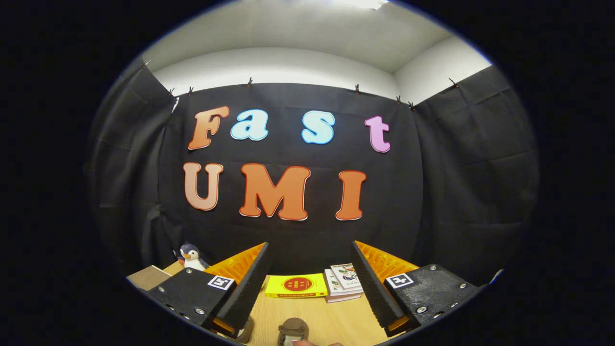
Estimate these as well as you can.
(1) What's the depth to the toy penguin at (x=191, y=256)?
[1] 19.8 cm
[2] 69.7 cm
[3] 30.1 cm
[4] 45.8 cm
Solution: 4
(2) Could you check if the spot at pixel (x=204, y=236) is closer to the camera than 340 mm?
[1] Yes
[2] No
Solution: 2
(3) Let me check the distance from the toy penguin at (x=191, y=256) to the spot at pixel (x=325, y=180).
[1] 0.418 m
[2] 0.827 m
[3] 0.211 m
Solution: 2
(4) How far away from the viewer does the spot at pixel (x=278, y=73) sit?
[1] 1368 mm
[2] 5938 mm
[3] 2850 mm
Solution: 1
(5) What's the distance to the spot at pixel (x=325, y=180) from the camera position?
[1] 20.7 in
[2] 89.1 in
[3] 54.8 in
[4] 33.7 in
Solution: 4
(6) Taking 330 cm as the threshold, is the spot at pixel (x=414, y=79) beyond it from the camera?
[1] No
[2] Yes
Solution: 1
